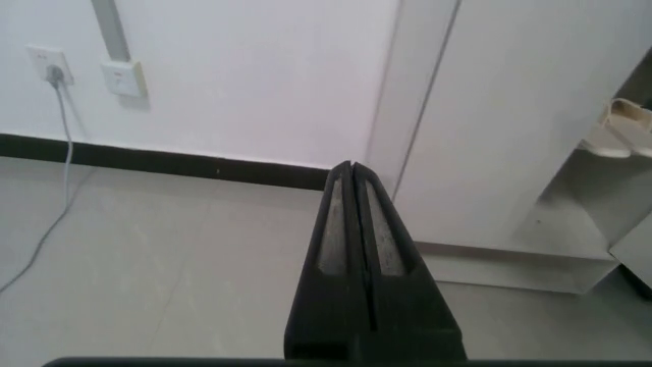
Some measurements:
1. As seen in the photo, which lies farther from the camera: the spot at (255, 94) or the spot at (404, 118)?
The spot at (255, 94).
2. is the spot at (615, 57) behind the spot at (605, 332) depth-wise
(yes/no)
No.
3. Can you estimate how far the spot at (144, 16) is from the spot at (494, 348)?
About 1044 millimetres.
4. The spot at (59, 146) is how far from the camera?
About 893 millimetres.
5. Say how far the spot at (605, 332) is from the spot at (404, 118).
About 737 millimetres.
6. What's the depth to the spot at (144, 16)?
About 698 millimetres.
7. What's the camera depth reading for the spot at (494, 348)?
About 714 millimetres.
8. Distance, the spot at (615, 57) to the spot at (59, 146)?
About 1208 millimetres.
